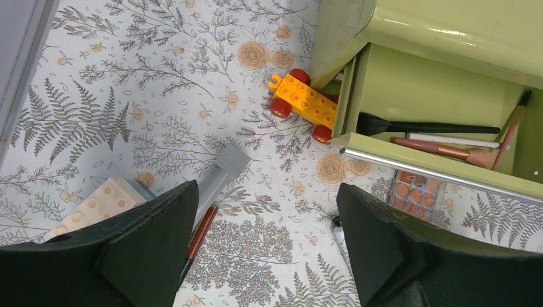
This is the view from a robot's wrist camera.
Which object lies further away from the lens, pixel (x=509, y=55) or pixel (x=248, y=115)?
For pixel (x=509, y=55) versus pixel (x=248, y=115), the deeper object is pixel (x=248, y=115).
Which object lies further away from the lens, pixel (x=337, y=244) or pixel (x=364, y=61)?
For pixel (x=337, y=244) versus pixel (x=364, y=61), the deeper object is pixel (x=337, y=244).
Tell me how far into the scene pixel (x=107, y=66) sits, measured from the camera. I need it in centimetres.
The camera is separated from pixel (x=107, y=66) by 34.9 cm.
